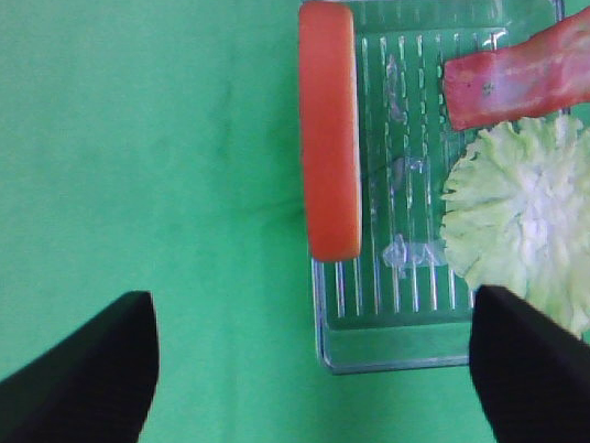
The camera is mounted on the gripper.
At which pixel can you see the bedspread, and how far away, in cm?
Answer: bedspread not found
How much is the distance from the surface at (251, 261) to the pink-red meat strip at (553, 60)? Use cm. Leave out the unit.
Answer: 19.6
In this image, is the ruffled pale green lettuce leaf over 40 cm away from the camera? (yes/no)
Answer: no
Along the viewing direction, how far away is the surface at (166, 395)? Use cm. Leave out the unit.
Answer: 31.9
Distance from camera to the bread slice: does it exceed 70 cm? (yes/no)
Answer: not in the image
